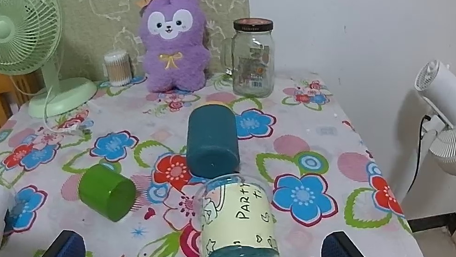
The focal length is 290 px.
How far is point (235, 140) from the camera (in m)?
0.357
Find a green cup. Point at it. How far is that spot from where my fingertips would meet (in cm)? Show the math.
Where the fingertips would meet: pixel (205, 231), depth ≈ 12.9 cm
Green cup: pixel (105, 191), depth ≈ 28.6 cm
Ahead = object depth - fingertip depth = 28.6 - 12.9 = 15.7 cm
Right of the fingertips ≈ -10.3 cm
Down from the fingertips ≈ 0.4 cm
Total distance = sqrt(ahead^2 + right^2 + down^2) = sqrt(15.7^2 + (-10.3)^2 + 0.4^2) = 18.8 cm
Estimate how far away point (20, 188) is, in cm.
36.4
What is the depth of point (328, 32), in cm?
57.8
